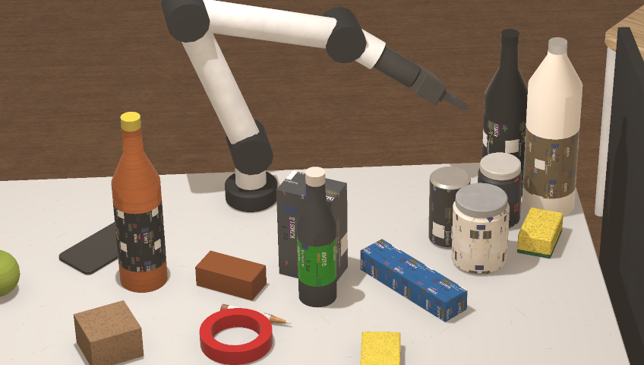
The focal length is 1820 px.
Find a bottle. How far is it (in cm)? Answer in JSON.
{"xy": [138, 214], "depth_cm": 280.0}
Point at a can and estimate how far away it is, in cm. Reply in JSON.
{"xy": [444, 202], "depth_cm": 291.9}
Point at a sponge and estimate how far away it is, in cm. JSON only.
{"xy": [540, 233], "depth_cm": 293.9}
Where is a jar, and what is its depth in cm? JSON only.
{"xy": [480, 228], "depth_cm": 285.3}
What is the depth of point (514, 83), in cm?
298.2
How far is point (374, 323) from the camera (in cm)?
280.3
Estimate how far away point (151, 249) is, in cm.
284.2
